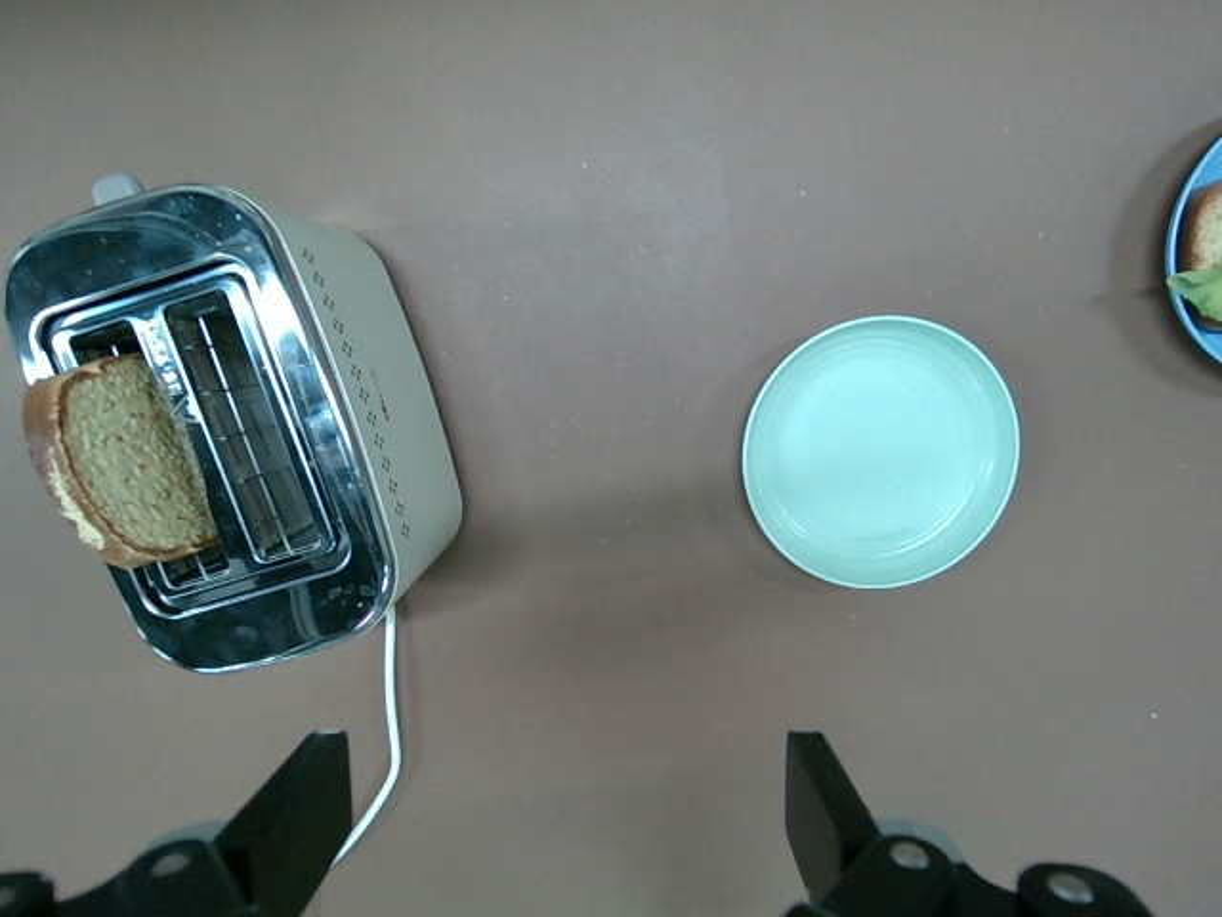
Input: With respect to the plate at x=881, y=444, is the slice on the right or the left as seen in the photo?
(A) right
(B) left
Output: (B) left
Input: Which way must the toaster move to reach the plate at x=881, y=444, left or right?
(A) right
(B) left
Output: (A) right
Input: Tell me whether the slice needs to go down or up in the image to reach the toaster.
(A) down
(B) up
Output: (B) up
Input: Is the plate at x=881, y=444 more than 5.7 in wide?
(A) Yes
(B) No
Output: (A) Yes
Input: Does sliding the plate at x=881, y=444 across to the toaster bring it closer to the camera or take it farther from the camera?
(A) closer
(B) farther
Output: (A) closer
